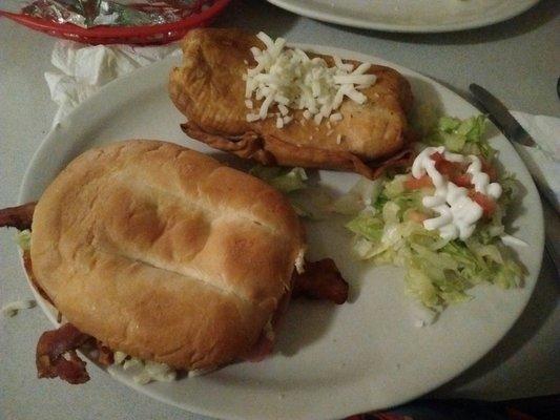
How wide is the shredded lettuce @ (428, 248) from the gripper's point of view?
4.1 inches

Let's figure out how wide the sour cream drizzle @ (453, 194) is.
1.6 inches

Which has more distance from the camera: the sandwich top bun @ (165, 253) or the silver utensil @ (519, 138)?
the silver utensil

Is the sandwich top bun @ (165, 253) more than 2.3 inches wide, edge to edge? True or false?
true

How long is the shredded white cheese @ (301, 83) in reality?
2.9 inches

